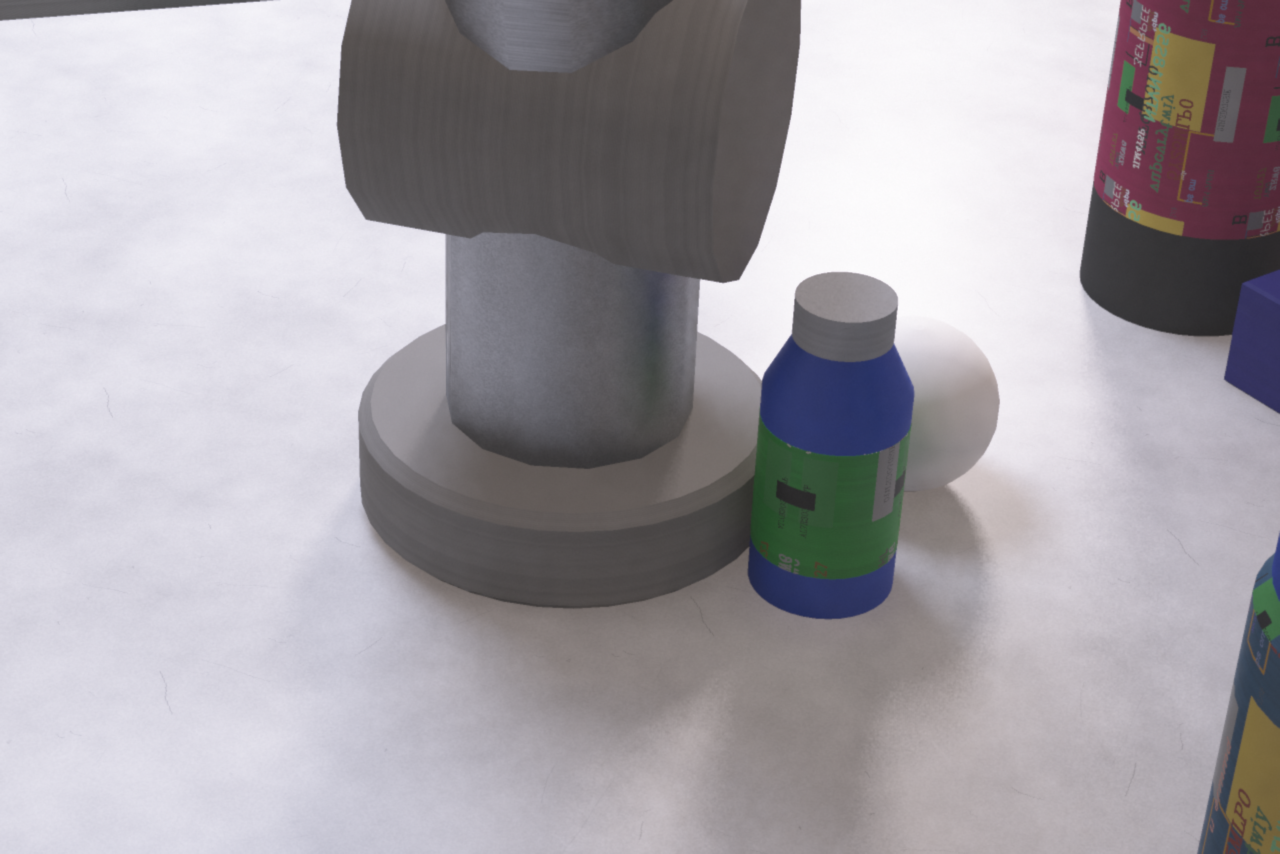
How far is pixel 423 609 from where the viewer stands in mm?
746

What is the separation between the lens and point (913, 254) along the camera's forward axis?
37.33 inches

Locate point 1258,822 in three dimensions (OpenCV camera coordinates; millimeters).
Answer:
(140, 90, 561)

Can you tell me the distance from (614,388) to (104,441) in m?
0.19

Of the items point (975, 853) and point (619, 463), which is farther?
point (619, 463)

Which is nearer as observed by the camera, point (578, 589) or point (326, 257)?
point (578, 589)

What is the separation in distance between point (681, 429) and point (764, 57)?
12.6cm

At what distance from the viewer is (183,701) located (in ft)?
2.31

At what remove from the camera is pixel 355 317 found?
89.2 centimetres

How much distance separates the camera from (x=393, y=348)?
87.4 centimetres

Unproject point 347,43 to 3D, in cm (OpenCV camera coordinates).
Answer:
(-8.1, -10.6, 68.7)

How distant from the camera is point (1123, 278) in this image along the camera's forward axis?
905 mm

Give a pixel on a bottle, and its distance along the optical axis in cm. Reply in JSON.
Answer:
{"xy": [832, 452], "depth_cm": 71.7}

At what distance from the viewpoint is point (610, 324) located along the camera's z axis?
726mm

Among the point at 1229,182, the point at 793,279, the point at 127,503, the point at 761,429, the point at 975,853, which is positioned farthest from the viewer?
the point at 793,279

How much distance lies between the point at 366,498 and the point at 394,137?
134 millimetres

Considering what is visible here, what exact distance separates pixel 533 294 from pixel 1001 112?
0.40 meters

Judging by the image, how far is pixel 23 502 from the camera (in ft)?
2.58
